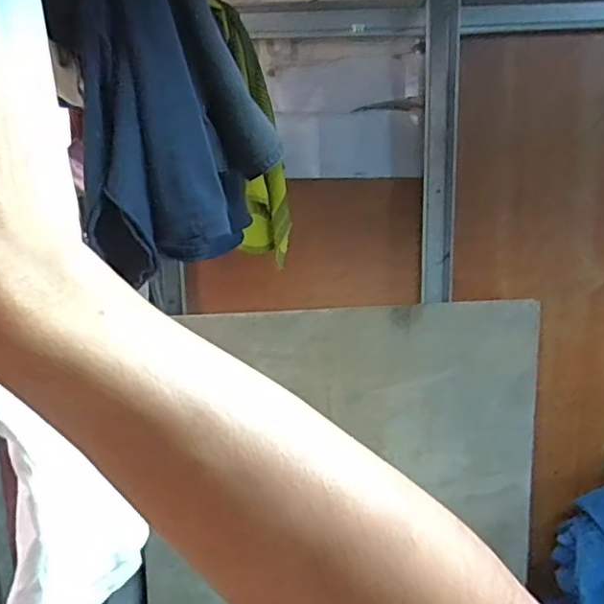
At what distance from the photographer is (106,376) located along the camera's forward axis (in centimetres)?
17.7

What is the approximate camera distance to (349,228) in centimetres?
145.4

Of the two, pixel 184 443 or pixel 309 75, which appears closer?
pixel 184 443

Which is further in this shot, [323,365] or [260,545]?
[323,365]

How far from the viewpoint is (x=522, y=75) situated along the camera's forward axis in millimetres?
1349

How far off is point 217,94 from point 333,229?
3.052 feet

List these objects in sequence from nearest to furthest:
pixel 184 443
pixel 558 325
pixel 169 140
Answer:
pixel 184 443
pixel 169 140
pixel 558 325

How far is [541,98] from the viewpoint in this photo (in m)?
1.347

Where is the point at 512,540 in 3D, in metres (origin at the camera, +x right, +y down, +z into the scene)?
(0.554, 0.623, 1.593)

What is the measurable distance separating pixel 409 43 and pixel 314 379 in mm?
808

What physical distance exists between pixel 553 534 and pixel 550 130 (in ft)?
3.464

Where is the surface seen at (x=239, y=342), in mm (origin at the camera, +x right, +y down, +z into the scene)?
(-147, 94, 1378)

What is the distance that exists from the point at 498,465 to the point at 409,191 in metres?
0.763

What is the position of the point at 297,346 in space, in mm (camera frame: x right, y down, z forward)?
(-10, 101, 1363)

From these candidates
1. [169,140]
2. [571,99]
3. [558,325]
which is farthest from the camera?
[558,325]

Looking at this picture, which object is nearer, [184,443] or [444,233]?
[184,443]

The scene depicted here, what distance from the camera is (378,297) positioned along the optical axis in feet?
4.942

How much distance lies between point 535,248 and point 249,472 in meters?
1.473

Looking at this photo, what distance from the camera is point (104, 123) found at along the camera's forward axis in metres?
0.489

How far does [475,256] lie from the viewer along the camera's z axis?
1633 mm

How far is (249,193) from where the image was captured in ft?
3.425

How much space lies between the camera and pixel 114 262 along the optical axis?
1.653 ft

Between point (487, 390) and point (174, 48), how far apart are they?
50.88 inches
